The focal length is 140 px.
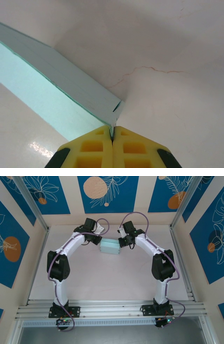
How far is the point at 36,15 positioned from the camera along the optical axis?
0.248 m

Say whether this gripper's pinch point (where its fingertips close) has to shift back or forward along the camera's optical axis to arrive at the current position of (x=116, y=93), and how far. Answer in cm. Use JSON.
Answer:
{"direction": "forward", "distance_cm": 12.3}

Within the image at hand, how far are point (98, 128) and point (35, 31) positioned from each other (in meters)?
0.238

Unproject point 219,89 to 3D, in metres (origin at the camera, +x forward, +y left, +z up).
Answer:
(0.199, -0.159, -0.008)

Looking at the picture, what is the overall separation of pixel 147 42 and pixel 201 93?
0.363ft

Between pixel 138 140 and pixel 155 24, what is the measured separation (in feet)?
0.663

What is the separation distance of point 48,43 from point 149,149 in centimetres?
24.1

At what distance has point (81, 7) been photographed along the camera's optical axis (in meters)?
0.238

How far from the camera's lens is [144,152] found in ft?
0.205

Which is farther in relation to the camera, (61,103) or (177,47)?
(177,47)

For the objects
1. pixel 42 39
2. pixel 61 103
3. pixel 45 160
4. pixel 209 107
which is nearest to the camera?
pixel 61 103

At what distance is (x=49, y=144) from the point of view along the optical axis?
0.224 m

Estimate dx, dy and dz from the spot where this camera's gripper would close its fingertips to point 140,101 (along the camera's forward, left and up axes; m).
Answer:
(0.118, -0.044, 0.006)

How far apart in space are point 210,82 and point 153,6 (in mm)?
149

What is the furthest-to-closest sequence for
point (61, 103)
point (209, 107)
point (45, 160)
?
point (45, 160)
point (209, 107)
point (61, 103)

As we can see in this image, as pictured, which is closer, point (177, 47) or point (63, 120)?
point (63, 120)

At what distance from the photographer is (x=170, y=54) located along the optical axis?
21.2 cm

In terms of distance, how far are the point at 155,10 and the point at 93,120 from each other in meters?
0.211

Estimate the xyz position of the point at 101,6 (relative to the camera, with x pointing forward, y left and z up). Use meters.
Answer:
(0.234, 0.016, 0.133)

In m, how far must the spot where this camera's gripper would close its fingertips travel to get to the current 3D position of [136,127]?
0.125

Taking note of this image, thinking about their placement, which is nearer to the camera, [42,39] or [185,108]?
[185,108]

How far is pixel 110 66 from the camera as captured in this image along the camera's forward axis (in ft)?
0.730

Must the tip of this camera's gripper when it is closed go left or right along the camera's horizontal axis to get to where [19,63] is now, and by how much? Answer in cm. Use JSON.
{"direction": "left", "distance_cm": 6.9}

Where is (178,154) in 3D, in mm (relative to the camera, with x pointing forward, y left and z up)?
(198, -97, -103)

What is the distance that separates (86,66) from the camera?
0.747 feet

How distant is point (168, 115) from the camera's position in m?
0.205

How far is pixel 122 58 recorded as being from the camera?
0.221 meters
